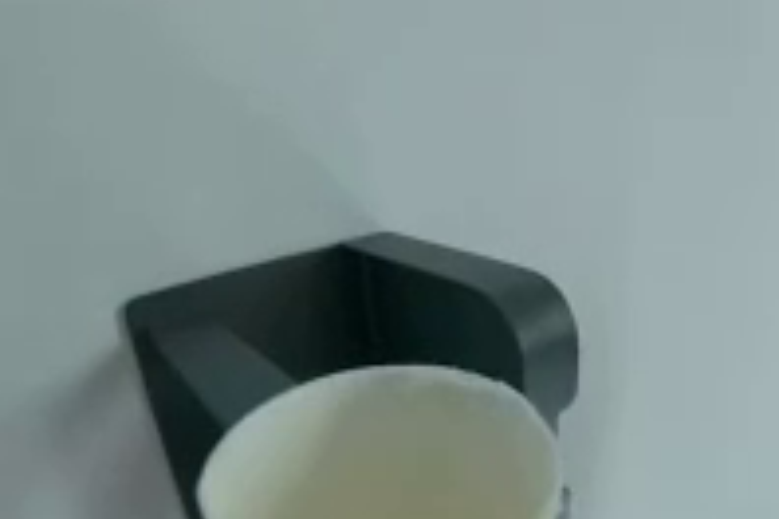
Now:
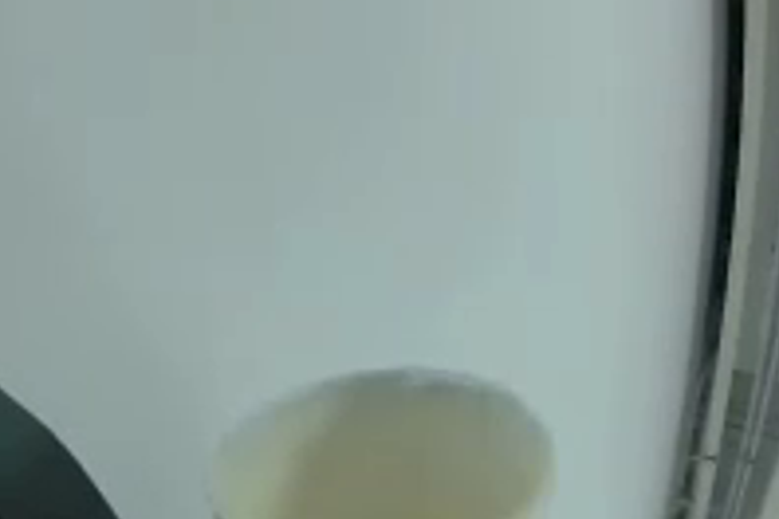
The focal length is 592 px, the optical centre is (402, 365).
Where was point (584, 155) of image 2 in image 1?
out of view
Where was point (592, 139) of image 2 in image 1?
out of view
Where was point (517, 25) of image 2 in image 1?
out of view
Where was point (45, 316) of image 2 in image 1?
[442, 194]
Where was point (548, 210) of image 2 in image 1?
out of view
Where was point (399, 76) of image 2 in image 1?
[727, 100]
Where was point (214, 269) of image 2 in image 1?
[568, 211]
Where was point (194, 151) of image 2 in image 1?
[579, 103]
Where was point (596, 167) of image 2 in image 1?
out of view
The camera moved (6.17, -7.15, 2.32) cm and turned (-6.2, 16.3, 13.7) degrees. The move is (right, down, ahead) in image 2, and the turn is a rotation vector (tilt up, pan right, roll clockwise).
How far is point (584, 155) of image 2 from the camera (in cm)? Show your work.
Same point in image 1: out of view, so can't triangulate
Depth by eye ≈ 59.6 cm
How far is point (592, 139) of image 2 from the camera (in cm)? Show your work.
Same point in image 1: out of view, so can't triangulate
Depth by eye ≈ 60.9 cm
